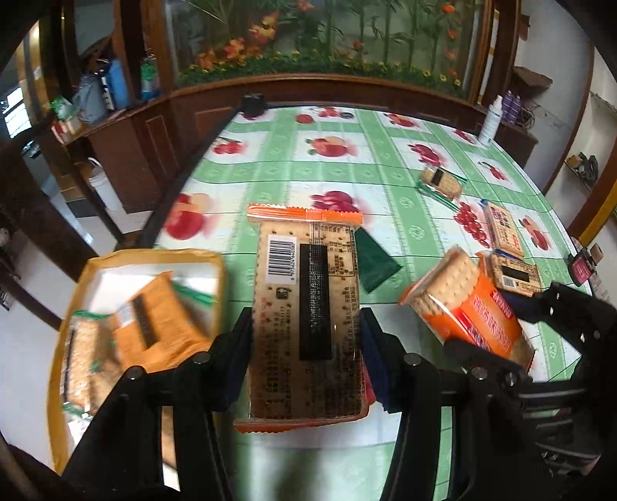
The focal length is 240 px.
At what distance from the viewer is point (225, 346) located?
8.4 cm

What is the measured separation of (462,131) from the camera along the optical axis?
1.761 feet

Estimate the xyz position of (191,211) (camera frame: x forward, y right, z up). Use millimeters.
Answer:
(293, -156, 59)

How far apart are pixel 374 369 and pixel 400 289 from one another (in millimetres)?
162

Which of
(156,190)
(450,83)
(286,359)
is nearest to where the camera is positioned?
(286,359)

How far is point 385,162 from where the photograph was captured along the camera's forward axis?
374 millimetres

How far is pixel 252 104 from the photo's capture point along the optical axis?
1.583 ft

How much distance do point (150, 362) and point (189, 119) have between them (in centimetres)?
136.0

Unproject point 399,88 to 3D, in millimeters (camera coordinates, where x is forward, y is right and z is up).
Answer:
(948, 492, 873)

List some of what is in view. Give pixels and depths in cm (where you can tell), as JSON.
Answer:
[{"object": "green fruit-print tablecloth", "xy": [347, 169], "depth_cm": 35.6}, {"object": "blue-edged pack", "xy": [503, 229], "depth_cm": 26.2}, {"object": "white bottle", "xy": [490, 119]}, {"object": "orange-edged cracker pack", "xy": [308, 269], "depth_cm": 11.9}, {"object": "open yellow box", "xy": [154, 259], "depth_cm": 19.7}, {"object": "dark green sachet", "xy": [372, 262], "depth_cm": 24.3}]

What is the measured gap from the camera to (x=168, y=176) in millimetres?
1253

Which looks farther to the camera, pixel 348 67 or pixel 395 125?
pixel 348 67

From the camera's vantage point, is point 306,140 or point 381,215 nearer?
point 381,215

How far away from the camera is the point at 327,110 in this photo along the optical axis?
1.723 ft

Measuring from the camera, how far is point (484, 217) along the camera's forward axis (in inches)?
11.92

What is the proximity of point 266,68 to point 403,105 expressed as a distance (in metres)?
0.756

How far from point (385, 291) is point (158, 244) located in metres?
0.263

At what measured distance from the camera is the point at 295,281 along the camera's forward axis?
0.379ft
